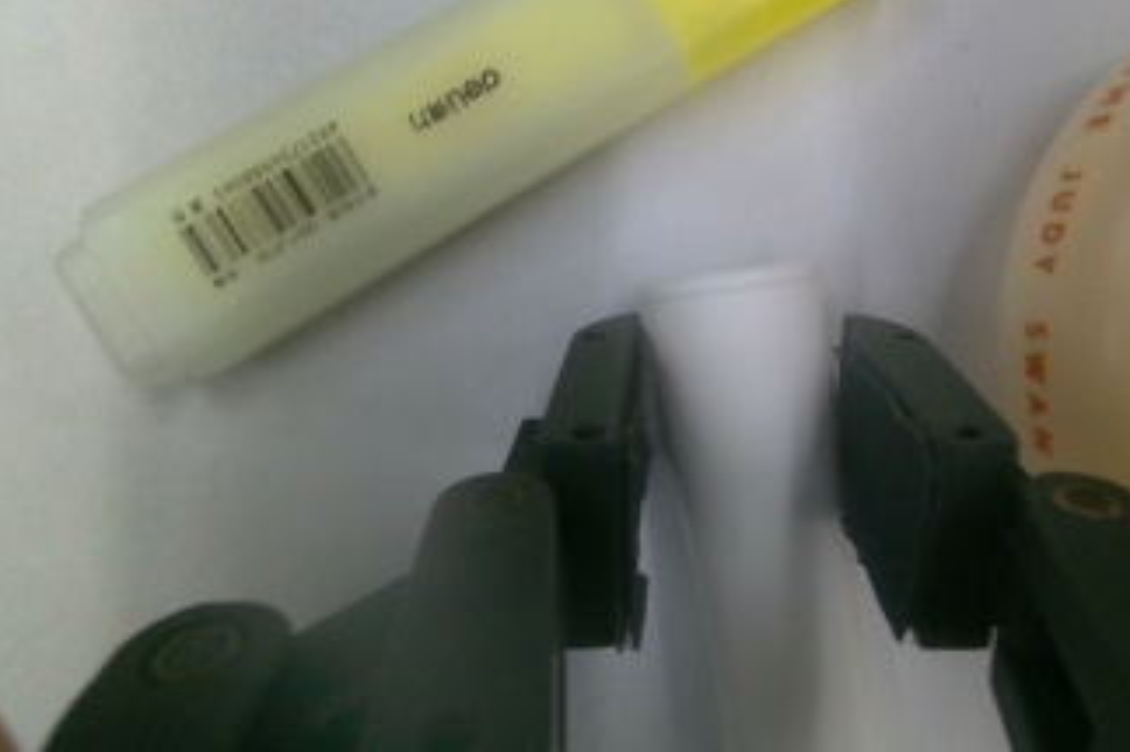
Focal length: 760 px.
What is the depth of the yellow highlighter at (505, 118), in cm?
9.2
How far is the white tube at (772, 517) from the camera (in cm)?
9.3
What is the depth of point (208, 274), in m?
0.091
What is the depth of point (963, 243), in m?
0.118
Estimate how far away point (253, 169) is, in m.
0.092
